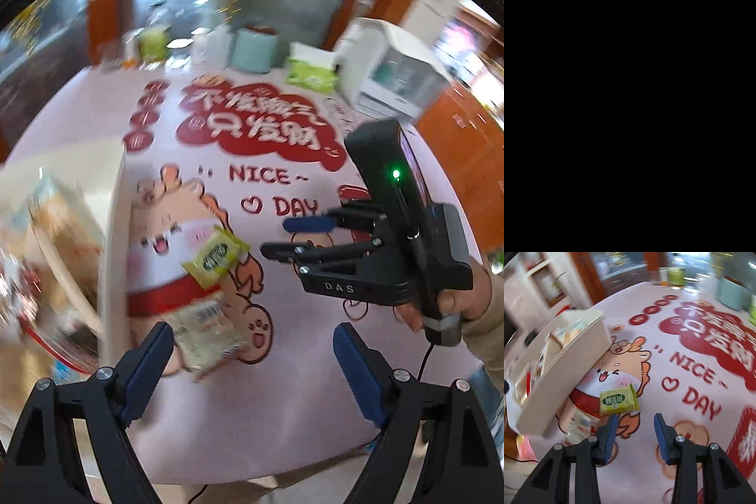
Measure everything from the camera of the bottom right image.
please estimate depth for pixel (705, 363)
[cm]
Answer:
approximately 19.6 cm
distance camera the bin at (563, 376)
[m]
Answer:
approximately 0.197 m
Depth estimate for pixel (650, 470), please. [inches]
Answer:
approximately 5.2 in
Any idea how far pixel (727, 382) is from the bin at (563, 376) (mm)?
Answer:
approximately 305 mm
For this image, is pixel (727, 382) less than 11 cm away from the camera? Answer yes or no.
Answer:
no
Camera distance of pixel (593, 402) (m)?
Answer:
approximately 0.211 m
